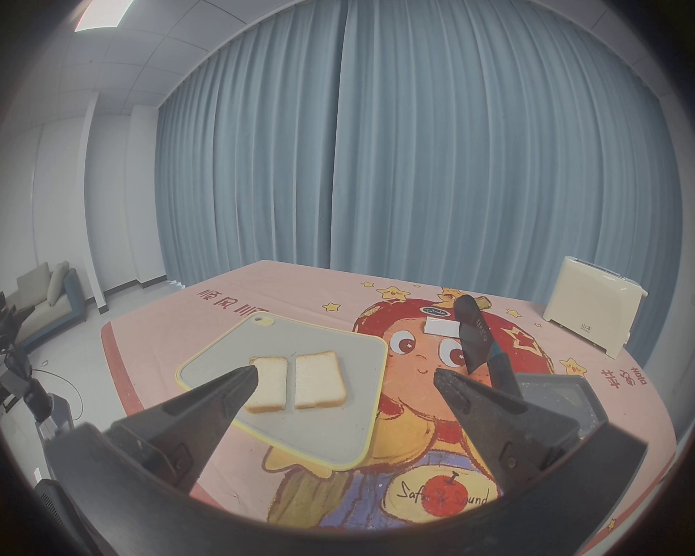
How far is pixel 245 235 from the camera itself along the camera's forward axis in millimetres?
1382

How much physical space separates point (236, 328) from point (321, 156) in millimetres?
1006

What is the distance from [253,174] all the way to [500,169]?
1.512 m

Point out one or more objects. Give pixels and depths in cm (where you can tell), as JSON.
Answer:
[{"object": "black knife", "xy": [477, 337], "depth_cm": 22.2}, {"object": "dark tray", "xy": [564, 391]}, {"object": "cream toaster", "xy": [593, 304]}, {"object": "halves", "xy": [319, 380], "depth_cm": 20.1}]

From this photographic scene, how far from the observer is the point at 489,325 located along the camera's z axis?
0.316 m

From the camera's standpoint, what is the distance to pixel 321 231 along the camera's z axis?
3.581 feet

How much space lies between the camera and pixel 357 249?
1076 mm

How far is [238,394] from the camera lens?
7.3cm

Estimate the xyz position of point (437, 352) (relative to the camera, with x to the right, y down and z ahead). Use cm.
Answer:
(13.5, 11.2, 25.6)

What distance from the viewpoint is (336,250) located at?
3.561 feet

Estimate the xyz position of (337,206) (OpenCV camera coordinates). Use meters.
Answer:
(-0.055, -0.395, 1.000)

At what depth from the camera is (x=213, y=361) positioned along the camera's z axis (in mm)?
215

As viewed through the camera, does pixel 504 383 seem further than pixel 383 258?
No

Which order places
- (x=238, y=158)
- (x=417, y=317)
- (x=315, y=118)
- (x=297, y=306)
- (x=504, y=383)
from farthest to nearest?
(x=238, y=158) → (x=315, y=118) → (x=297, y=306) → (x=417, y=317) → (x=504, y=383)

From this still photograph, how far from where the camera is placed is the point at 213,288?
1.452 ft

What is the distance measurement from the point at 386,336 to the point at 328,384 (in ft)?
0.442

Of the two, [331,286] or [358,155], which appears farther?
[358,155]

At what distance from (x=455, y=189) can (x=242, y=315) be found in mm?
995
